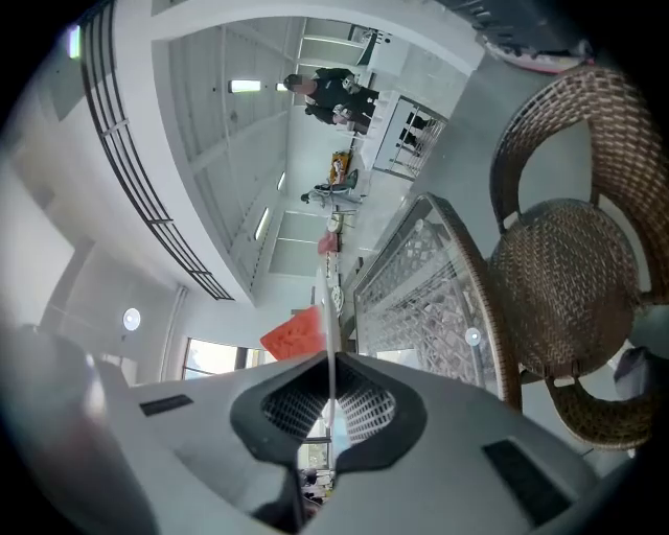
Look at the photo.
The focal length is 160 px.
in the picture how much farther away the spot at pixel <269, 298> is than the spot at pixel <255, 146>
[a] 11.4 feet
[b] 4.3 feet
[c] 2.6 feet
[d] 7.0 feet
Answer:
[b] 4.3 feet
in the picture how much farther away the spot at pixel <337, 248> is than the spot at pixel <475, 286>
[a] 36.3 feet
[b] 16.7 feet
[c] 79.1 feet
Answer:
[b] 16.7 feet
in the picture how much farther away the spot at pixel <206, 361> is than the spot at pixel <387, 168>
[a] 6.1 feet
[b] 4.3 feet
Answer:
[a] 6.1 feet
How far off is the spot at pixel <389, 154> from whoever took this picture?
[a] 1.7 feet
[b] 3.6 feet
[c] 8.0 feet
[d] 0.8 feet
Answer:
[b] 3.6 feet
What distance is there between the spot at pixel <269, 298> and the spot at pixel <206, 361>?
[a] 5.3 feet
[b] 3.5 feet
[c] 8.0 feet
Answer:
[c] 8.0 feet
